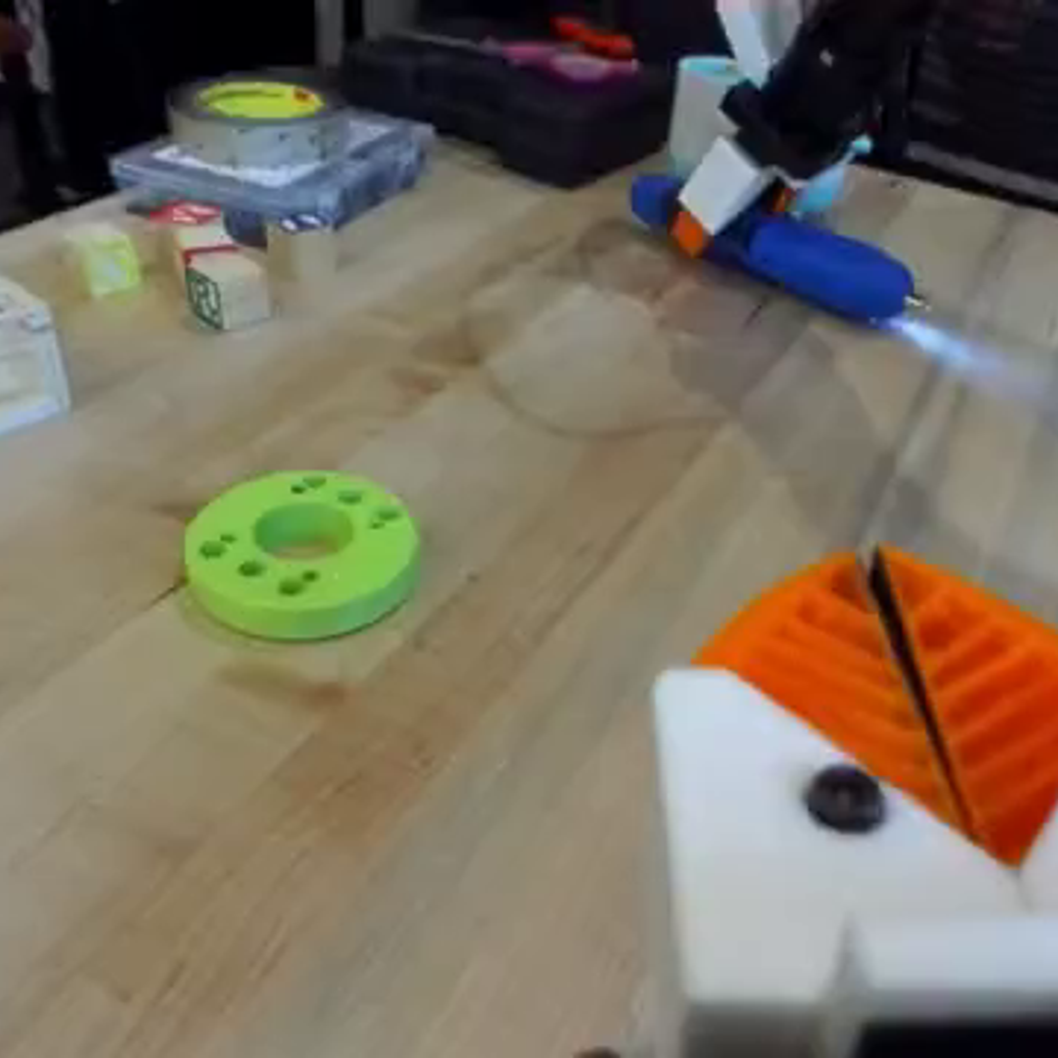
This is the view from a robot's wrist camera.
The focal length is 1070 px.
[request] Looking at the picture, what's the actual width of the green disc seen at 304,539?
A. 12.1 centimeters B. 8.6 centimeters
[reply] B. 8.6 centimeters
